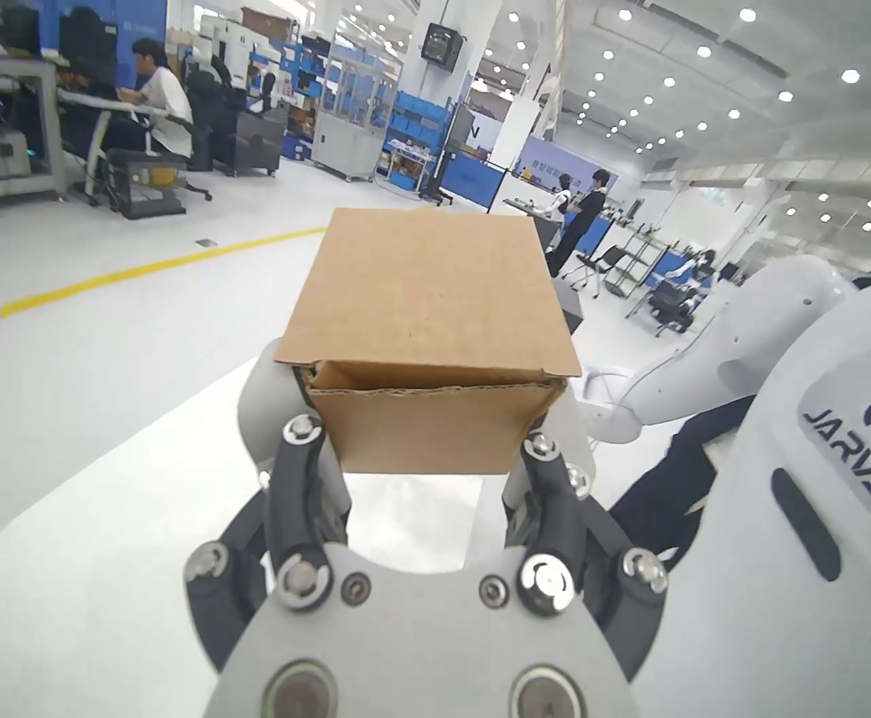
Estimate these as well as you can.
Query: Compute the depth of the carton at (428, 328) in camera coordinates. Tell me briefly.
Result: 96 millimetres.
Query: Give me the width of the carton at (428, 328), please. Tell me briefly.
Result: Close to 84 millimetres.
